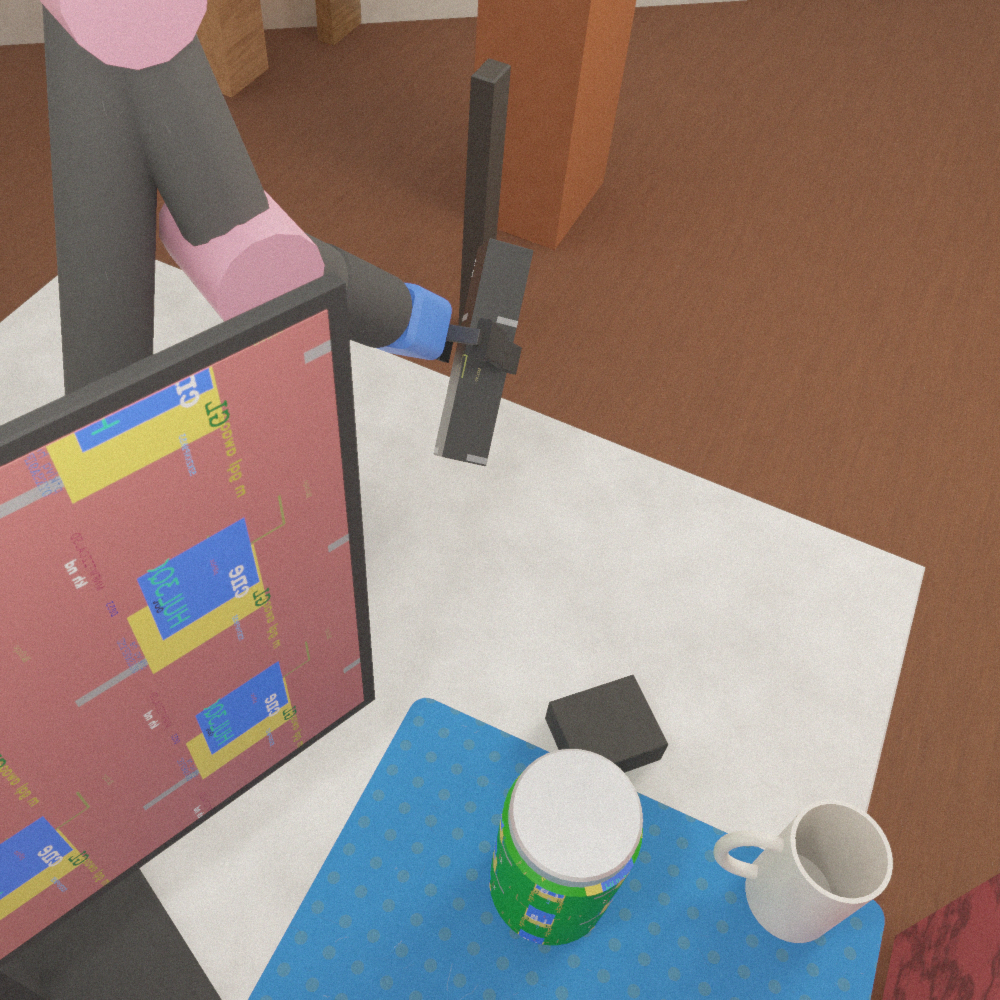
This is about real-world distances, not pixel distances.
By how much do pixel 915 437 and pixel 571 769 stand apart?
1.832 m

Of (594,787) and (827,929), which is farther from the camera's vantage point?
(827,929)

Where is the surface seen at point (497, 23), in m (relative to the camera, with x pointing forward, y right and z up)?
(2.088, -0.005, 1.036)

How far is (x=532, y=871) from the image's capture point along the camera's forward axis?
1.873 feet

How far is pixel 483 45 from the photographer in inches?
84.26

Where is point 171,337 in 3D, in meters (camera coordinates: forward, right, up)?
(1.001, -0.342, 0.169)

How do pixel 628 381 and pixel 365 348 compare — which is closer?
pixel 365 348

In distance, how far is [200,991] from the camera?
24.80 inches

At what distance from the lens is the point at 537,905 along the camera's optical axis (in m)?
0.598

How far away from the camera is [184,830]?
558 millimetres

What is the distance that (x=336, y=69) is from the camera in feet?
9.558

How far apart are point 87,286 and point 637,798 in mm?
433

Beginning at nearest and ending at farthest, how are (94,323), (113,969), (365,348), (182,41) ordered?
(182,41) < (94,323) < (113,969) < (365,348)

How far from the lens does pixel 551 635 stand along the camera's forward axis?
0.821m

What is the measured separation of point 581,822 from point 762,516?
0.434 metres

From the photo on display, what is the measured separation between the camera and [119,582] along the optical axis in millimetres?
371

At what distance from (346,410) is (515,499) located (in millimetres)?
515
